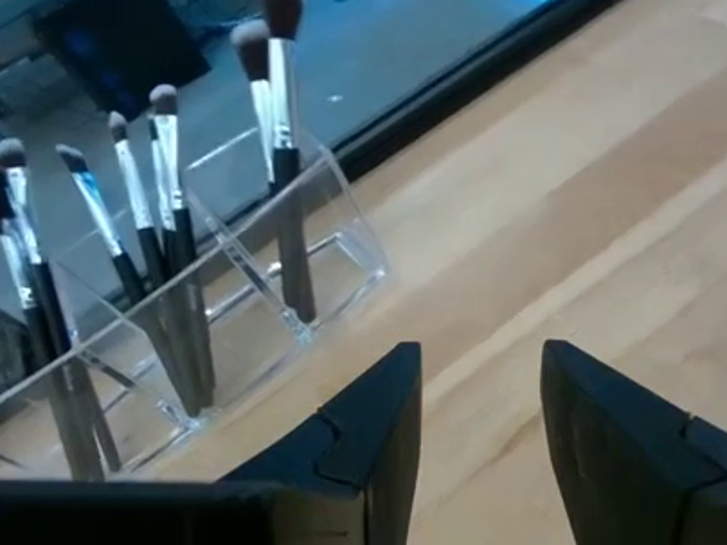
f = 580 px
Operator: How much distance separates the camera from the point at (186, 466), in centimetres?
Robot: 27.7 centimetres
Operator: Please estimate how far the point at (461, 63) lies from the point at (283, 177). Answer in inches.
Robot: 6.5 inches
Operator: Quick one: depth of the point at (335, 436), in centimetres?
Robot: 7.1 centimetres
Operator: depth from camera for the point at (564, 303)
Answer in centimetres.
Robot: 25.2 centimetres
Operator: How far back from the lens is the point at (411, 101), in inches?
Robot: 14.4 inches
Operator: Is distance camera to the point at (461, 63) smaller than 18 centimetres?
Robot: No
